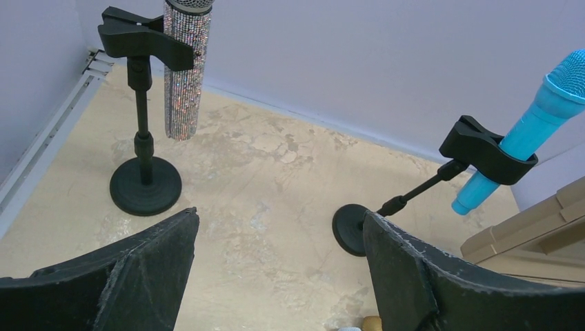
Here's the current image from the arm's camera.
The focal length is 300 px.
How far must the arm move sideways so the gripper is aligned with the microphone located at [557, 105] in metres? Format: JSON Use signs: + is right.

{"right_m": 0.262}

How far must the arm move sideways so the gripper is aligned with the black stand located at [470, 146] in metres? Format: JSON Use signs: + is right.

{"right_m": 0.220}

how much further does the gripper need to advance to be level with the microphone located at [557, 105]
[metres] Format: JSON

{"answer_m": 0.154}

